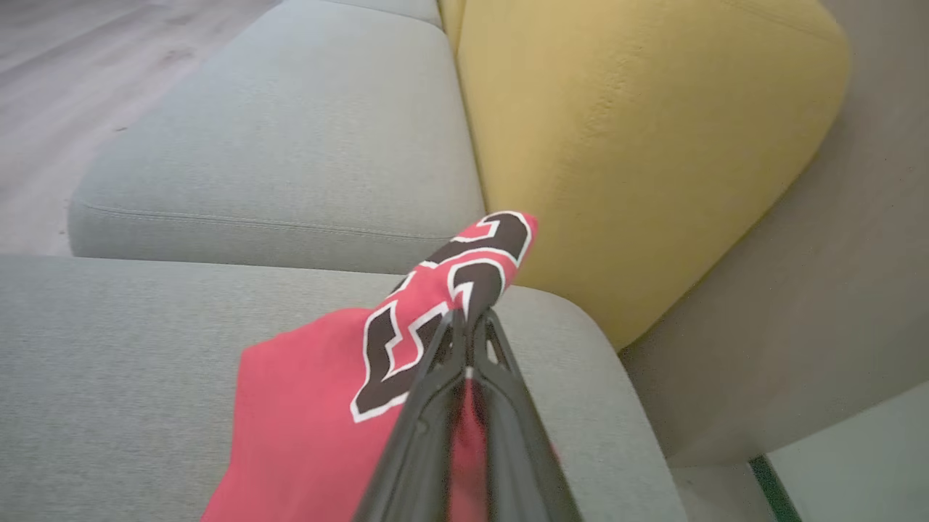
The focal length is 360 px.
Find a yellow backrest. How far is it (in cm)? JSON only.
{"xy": [617, 130], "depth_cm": 34.9}
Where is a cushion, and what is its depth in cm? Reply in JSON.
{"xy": [109, 362], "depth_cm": 25.2}
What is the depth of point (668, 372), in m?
0.567
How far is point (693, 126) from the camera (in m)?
0.345
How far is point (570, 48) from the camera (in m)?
0.368
